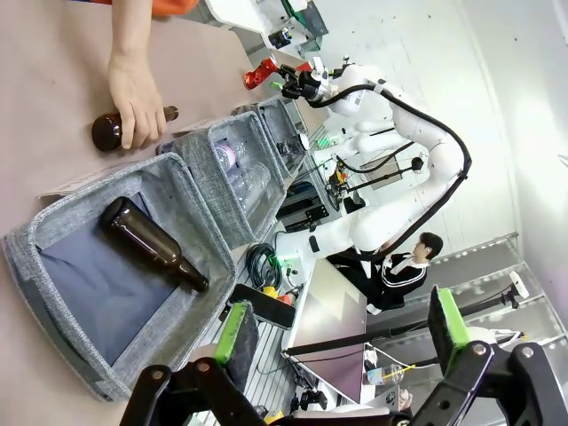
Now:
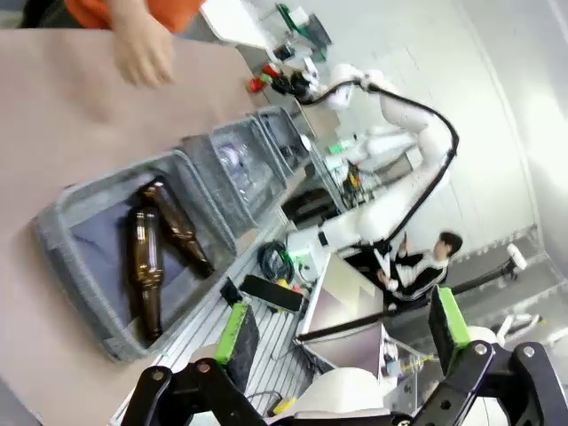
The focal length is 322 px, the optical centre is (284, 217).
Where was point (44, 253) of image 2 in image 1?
[17, 284]
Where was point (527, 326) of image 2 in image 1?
[508, 340]
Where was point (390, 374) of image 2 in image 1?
[371, 382]
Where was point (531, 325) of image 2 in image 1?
[512, 339]
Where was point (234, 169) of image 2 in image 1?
[230, 171]
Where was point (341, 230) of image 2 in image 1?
[334, 237]
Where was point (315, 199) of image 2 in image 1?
[299, 192]
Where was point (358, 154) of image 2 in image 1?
[348, 152]
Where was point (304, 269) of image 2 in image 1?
[292, 274]
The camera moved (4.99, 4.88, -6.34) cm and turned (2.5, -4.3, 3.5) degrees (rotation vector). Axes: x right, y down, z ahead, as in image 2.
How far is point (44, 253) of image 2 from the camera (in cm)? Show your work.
In image 1: (17, 284)
Lens distortion: too large to triangulate
Depth by eye: about 32.1 cm
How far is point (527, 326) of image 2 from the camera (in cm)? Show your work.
In image 1: (508, 340)
Lens distortion: too large to triangulate
Depth by eye: about 117.4 cm
